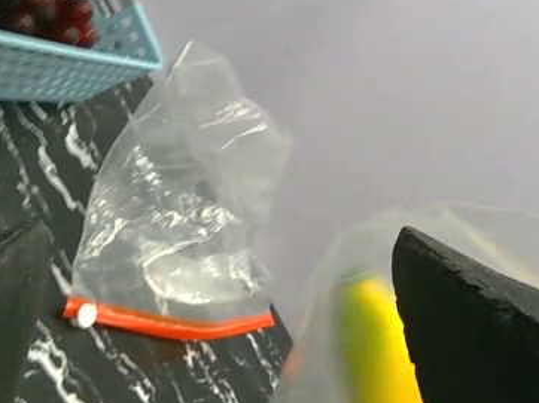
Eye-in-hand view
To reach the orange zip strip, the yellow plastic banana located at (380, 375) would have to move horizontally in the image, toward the left.
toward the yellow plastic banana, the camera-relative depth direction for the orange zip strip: closer
